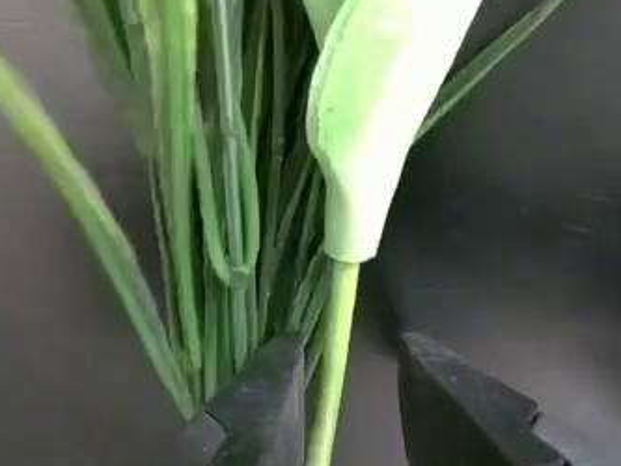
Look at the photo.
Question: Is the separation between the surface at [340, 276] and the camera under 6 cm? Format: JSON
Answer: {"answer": false}

